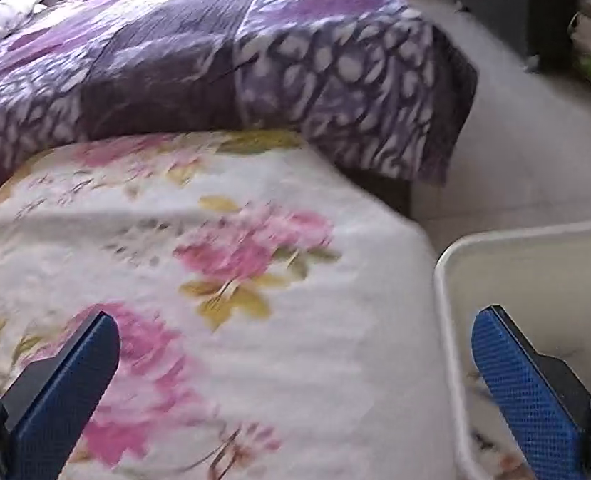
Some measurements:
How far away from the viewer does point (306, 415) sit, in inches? 10.6in
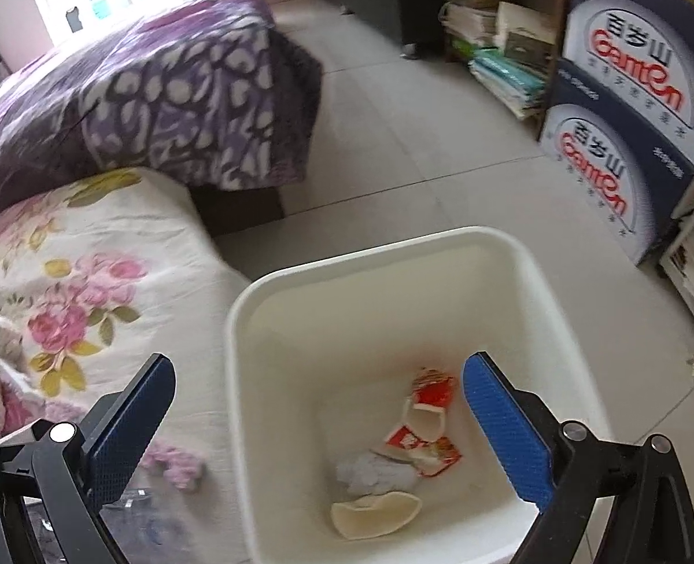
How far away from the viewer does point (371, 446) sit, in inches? 15.5in
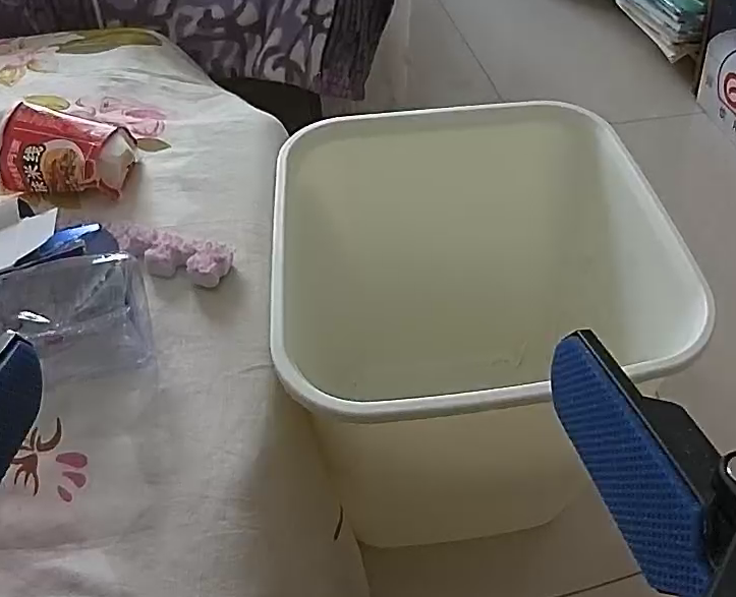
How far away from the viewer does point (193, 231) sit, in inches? 13.6in
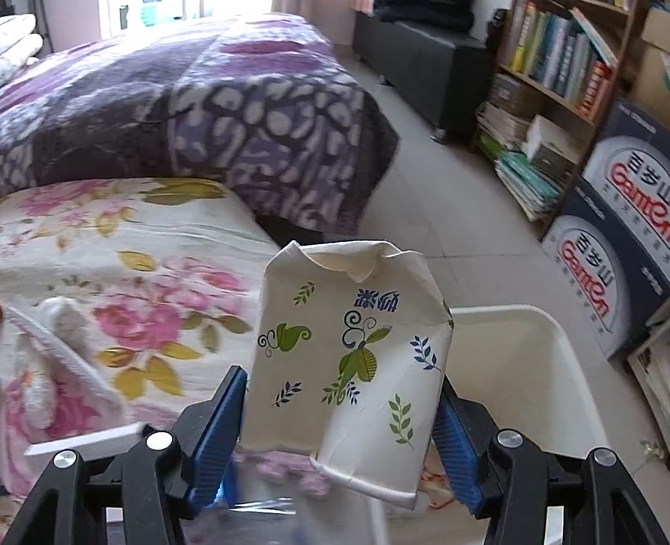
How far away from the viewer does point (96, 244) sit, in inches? 12.0in
